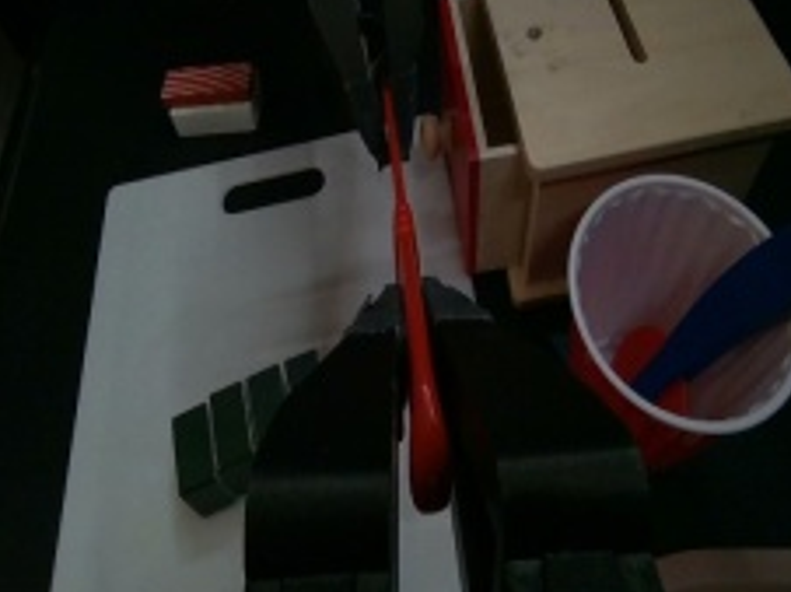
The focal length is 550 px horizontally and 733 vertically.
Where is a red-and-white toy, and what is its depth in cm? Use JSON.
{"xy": [211, 99], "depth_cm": 43.3}
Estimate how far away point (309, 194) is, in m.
0.419
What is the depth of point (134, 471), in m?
0.342
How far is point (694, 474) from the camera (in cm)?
31.0
